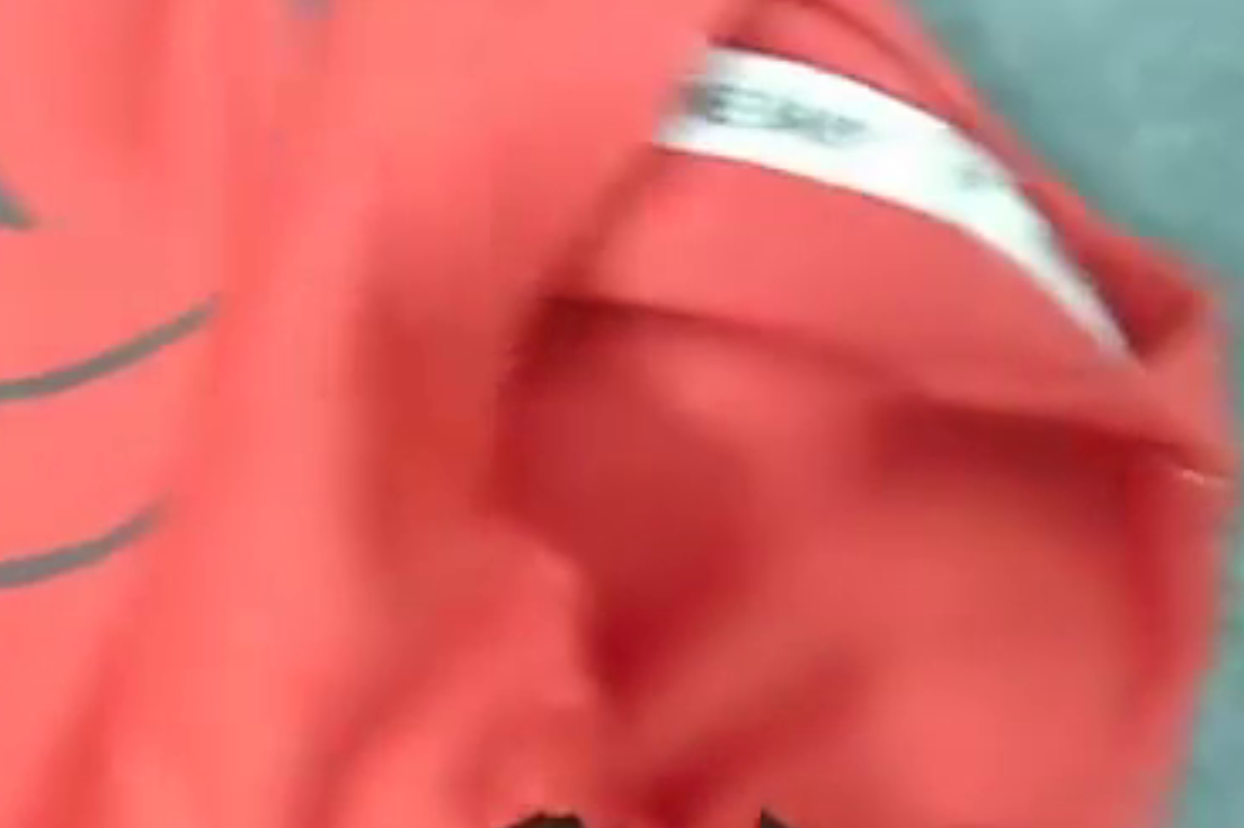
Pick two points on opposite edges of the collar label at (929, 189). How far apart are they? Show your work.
Actual size ≈ 4.2 cm
Opposite edges: (690, 80), (1065, 252)
Size in pixels = √((1065 - 690)² + (252 - 80)²) = 413 px
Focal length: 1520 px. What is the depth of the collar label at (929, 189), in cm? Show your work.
Distance = focal length · actual size / size in pixels = 1520 · 4.2 / 413 = 15.5 cm
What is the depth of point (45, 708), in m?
0.17
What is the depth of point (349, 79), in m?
0.15
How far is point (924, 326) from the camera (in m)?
0.15
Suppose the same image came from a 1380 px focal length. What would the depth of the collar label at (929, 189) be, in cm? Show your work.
Distance = focal length · actual size / size in pixels = 1380 · 4.2 / 413 = 14.0 cm
